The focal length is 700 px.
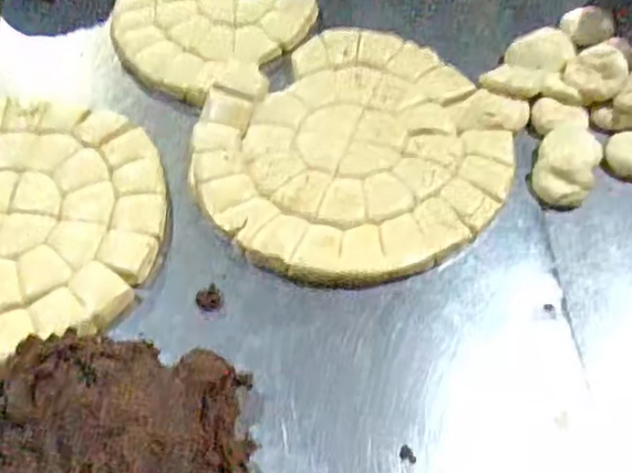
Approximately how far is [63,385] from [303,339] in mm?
220

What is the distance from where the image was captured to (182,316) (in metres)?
0.666

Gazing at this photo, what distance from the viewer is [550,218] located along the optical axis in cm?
75.8

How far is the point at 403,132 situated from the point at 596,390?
0.330 meters

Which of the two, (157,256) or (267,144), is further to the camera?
(267,144)

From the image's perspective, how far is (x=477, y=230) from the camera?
72.1cm

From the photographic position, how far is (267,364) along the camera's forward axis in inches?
25.28

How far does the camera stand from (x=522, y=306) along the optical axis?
699mm

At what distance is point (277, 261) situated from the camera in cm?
69.0

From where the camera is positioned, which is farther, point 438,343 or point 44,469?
point 438,343

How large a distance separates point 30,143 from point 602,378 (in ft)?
2.088

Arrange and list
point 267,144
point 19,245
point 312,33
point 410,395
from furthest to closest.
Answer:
point 312,33, point 267,144, point 19,245, point 410,395

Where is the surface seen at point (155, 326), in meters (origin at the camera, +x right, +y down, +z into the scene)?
(-0.151, 0.085, 0.656)

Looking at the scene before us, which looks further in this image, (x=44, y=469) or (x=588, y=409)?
(x=588, y=409)

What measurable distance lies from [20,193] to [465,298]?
0.472 meters

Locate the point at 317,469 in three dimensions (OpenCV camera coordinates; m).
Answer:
(0.001, 0.195, 0.590)

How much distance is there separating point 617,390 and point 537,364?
0.072 meters

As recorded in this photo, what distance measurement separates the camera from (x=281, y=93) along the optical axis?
820 millimetres

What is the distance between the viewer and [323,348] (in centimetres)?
65.3

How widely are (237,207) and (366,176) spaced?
141 mm

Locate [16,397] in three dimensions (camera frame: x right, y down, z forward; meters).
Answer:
(-0.234, 0.126, 0.539)

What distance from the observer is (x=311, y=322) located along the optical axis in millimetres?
668

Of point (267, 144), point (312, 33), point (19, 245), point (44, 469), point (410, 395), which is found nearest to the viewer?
point (44, 469)
